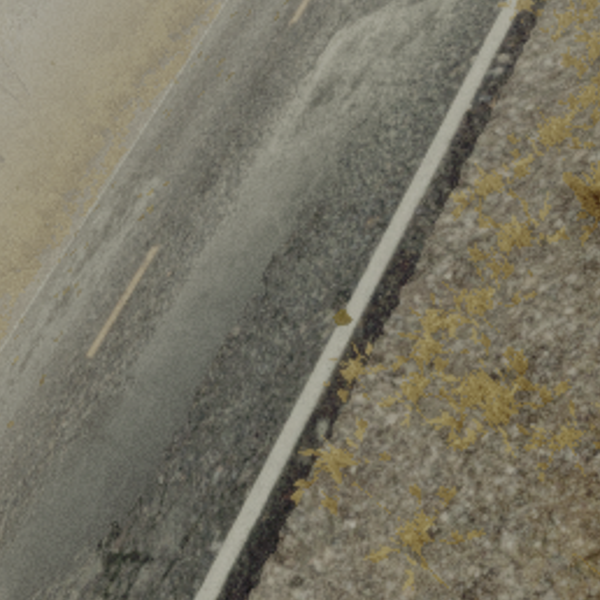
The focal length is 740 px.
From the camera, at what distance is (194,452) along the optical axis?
5686mm

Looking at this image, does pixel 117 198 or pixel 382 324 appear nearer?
pixel 382 324

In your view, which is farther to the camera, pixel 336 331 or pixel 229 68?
pixel 229 68

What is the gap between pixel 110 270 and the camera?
9120mm

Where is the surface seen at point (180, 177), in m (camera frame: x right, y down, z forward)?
(-1.55, -1.52, 9.29)

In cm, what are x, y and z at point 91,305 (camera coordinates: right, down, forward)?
(-258, 8, 886)

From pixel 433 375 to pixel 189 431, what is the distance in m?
2.11

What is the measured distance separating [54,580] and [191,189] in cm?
469

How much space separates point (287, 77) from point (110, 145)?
624cm

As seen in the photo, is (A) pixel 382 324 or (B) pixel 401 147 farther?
(B) pixel 401 147

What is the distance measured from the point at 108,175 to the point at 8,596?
26.4 feet

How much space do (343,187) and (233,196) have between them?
1.69 m

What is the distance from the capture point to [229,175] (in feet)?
27.1

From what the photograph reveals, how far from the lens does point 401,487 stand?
14.6 ft

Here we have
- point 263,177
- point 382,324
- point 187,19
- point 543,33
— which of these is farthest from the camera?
point 187,19

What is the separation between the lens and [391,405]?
4878 millimetres

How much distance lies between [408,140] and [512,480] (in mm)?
3229

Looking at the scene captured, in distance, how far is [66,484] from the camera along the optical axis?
665cm

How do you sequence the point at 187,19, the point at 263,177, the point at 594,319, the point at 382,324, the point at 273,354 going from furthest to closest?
the point at 187,19
the point at 263,177
the point at 273,354
the point at 382,324
the point at 594,319

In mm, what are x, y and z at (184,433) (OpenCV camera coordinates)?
(-955, 1089, 5909)

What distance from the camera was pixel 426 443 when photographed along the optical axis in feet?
14.9

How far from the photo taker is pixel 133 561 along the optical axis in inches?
212

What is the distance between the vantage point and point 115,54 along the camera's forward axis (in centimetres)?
1734
